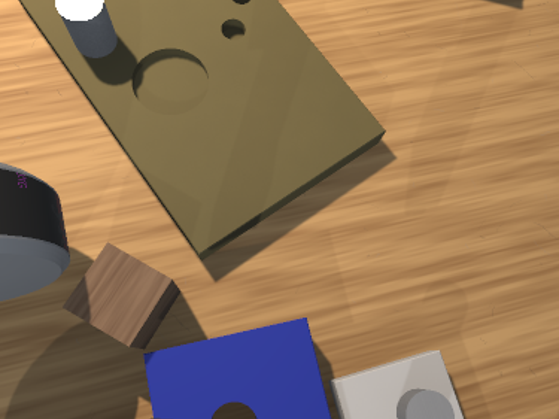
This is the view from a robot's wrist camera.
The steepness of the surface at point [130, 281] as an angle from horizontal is 0 deg.
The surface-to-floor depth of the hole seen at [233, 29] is 0.3 in.
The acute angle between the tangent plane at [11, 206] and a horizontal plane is 55 deg.
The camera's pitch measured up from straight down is 20 deg.
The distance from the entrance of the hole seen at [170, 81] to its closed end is 0.2 in.
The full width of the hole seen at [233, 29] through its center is 0.5 in.
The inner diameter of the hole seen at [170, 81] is 1.5 in.
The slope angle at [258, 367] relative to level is 0 deg.
